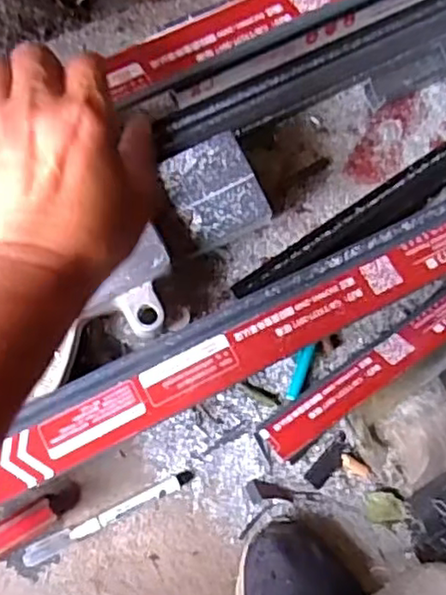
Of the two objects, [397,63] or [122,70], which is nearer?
[122,70]

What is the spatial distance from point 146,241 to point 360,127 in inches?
9.79

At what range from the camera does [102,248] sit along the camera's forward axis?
0.33m

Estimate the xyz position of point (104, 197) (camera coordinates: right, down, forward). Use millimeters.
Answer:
(-59, -50, 336)

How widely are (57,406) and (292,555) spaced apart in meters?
0.23

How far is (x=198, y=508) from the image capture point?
0.59 m

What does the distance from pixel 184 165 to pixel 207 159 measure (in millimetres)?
19

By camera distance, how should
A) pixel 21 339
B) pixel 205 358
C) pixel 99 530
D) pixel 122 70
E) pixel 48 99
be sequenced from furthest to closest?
pixel 99 530 → pixel 205 358 → pixel 122 70 → pixel 48 99 → pixel 21 339

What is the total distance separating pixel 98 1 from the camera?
635 millimetres

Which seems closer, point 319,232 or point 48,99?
point 48,99

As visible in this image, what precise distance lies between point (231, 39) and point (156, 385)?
0.810 ft

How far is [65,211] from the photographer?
0.33 meters

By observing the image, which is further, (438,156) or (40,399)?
(438,156)

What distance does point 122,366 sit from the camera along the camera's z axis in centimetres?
50.2

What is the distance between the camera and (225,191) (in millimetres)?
541

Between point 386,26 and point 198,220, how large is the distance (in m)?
0.28

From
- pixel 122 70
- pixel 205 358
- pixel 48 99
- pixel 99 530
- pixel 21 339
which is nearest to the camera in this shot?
pixel 21 339

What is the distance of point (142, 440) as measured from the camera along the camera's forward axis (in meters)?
0.59

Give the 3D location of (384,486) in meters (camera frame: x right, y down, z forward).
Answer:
(0.146, 0.171, 0.616)

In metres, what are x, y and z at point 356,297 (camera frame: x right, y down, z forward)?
(0.102, 0.000, 0.518)

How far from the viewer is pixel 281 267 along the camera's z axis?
58.0 centimetres

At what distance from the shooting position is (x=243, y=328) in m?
0.51

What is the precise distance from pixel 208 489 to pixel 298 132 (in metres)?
0.33
